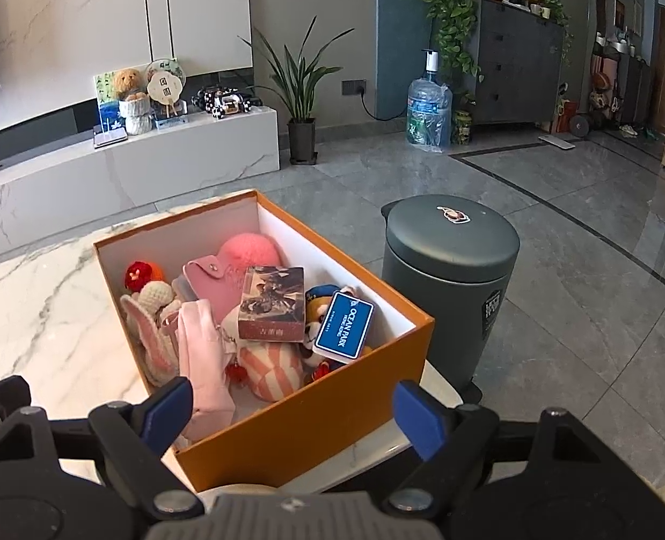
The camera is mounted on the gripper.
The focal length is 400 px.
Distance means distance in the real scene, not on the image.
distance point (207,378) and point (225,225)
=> Just about 0.26m.
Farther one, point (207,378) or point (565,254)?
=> That would be point (565,254).
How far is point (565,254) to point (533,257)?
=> approx 0.17m
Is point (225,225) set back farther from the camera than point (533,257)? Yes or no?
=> no
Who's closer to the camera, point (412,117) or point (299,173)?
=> The nearer one is point (299,173).
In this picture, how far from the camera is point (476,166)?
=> I'd estimate 2.05m.
